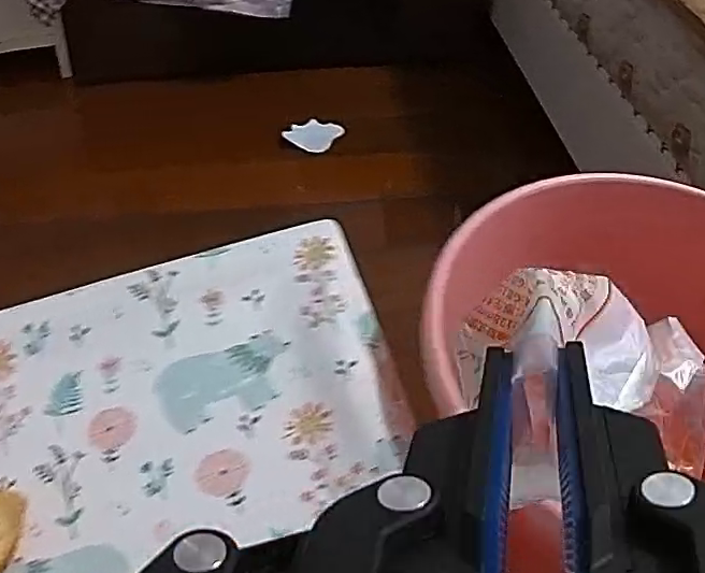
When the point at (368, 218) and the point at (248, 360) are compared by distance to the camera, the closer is the point at (248, 360).
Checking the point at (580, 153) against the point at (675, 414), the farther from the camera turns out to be the point at (580, 153).
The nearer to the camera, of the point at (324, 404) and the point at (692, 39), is the point at (324, 404).
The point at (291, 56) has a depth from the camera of 51.9 inches.
